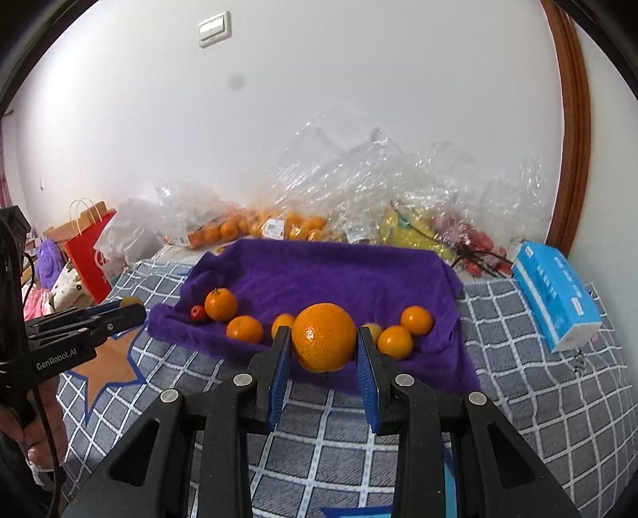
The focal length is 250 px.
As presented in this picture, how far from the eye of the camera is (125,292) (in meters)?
0.357

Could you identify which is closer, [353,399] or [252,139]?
[353,399]

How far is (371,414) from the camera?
0.070 metres

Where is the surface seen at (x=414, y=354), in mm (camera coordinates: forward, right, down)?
(230, 93, 85)

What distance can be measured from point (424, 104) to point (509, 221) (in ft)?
0.887

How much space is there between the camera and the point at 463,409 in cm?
6.1

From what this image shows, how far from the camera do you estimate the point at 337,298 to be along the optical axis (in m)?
0.319

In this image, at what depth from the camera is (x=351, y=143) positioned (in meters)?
0.427

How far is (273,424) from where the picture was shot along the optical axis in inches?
2.59

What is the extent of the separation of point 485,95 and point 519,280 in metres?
0.356

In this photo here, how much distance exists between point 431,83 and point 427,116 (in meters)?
0.071

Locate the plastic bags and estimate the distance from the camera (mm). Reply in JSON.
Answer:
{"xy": [359, 191], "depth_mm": 416}

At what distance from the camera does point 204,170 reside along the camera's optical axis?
519 mm

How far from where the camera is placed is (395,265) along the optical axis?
1.129ft

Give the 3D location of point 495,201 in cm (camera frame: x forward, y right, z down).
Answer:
(35.3, 31.2, -12.8)

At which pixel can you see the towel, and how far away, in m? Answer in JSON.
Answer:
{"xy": [342, 274], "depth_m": 0.359}

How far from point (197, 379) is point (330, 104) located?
494mm

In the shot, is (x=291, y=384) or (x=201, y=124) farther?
(x=201, y=124)

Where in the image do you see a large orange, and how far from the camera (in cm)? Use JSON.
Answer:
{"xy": [324, 337], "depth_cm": 10.3}

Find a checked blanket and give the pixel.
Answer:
(538, 382)

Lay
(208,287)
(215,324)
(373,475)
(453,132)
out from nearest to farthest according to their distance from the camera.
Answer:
(373,475) → (215,324) → (208,287) → (453,132)
